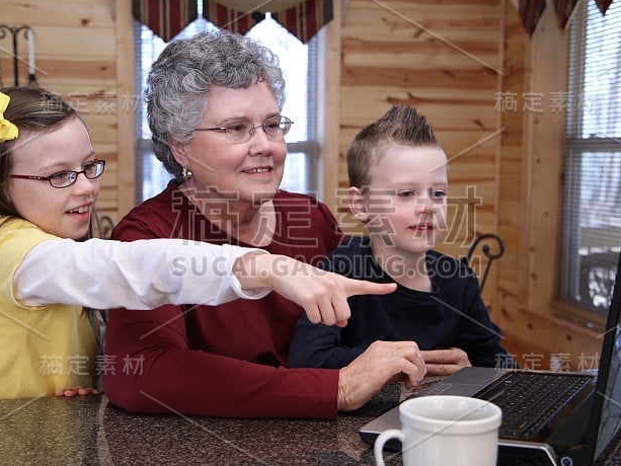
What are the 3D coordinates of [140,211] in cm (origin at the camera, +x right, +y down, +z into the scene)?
(-30, -4, 141)

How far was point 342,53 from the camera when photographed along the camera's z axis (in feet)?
13.0

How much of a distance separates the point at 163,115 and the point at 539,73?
2.77 m

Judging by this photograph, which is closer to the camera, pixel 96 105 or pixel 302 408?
pixel 302 408

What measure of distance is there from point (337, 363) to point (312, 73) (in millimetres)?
2897

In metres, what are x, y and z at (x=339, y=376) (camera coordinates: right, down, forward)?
(0.04, 0.20, 1.11)

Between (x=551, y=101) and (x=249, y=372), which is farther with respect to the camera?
(x=551, y=101)

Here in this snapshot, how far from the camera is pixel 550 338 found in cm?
374

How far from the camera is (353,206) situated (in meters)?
1.56

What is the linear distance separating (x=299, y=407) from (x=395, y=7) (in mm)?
3275

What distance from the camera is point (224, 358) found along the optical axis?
115cm

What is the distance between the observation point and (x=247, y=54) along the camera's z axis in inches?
56.7

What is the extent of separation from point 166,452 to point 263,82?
0.75 meters

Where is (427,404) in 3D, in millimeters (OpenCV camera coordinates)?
(120, 177, 812)

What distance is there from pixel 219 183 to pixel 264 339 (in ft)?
0.97

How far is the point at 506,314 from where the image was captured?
418 centimetres

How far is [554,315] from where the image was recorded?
3.74m

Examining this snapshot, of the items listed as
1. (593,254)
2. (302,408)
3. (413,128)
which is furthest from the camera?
(593,254)

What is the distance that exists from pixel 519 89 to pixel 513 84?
0.26 feet

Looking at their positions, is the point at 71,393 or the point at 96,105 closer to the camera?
the point at 71,393

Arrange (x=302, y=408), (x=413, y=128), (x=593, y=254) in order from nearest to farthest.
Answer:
(x=302, y=408), (x=413, y=128), (x=593, y=254)

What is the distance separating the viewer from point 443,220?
4.80 feet

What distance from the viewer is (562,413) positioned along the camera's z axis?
98cm
